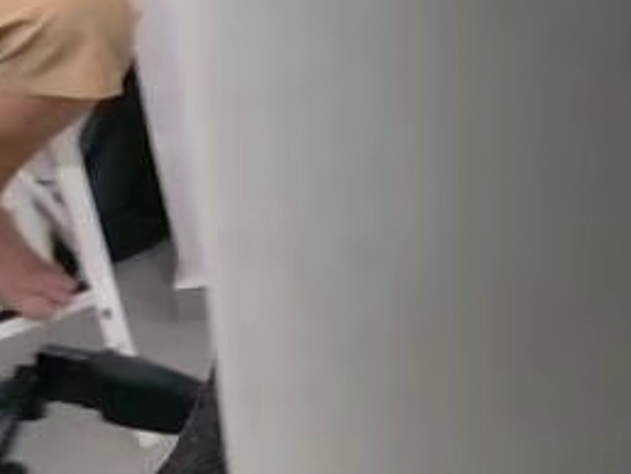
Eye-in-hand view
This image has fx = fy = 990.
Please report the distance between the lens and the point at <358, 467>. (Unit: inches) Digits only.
2.3

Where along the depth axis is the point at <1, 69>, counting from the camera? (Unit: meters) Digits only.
0.986

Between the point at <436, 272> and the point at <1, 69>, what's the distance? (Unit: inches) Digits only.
39.2

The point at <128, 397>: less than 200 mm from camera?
no

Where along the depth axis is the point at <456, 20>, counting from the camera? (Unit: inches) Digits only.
1.9

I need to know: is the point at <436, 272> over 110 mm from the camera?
no

